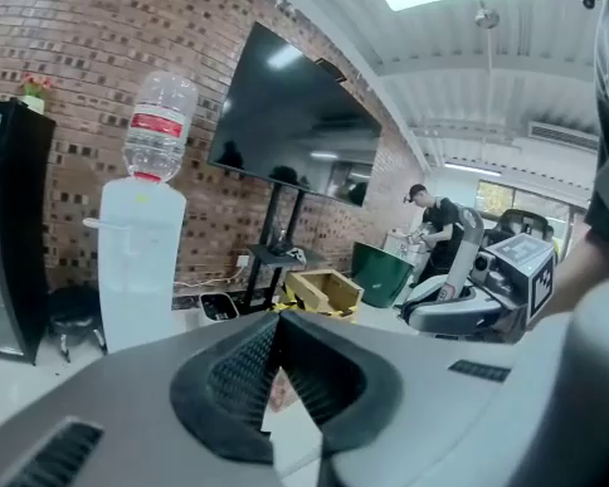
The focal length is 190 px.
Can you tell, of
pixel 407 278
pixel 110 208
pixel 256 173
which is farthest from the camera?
pixel 407 278

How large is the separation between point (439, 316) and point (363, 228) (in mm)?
2826

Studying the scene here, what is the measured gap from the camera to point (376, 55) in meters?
1.70

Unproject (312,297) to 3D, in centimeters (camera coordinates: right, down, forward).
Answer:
(4.5, 28.7, 101.0)

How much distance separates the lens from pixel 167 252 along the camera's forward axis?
0.68 meters

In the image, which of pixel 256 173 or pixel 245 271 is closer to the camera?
pixel 256 173

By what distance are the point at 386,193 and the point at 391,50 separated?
2.18 meters

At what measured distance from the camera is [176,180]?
3.037 ft

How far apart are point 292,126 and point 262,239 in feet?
2.37

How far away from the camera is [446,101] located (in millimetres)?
2155

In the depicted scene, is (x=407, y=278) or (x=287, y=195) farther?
(x=407, y=278)

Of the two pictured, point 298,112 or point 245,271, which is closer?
point 298,112

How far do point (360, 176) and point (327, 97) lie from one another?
2.282 ft

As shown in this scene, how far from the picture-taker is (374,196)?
110.36 inches

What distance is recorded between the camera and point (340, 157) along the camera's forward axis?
122.3 centimetres

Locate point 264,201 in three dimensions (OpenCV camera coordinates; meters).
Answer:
(-0.310, -0.323, 1.436)

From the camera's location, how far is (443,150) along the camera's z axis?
3.88 meters

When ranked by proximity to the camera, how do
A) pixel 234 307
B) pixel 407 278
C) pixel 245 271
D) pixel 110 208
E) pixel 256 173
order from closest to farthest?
pixel 110 208 < pixel 256 173 < pixel 234 307 < pixel 245 271 < pixel 407 278

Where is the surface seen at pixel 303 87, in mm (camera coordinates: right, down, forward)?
(16, -842, 821)

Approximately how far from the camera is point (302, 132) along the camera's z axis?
93.8 centimetres

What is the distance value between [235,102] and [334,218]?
5.666 feet

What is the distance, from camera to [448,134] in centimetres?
281.1

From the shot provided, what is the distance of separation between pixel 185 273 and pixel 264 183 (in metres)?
0.89
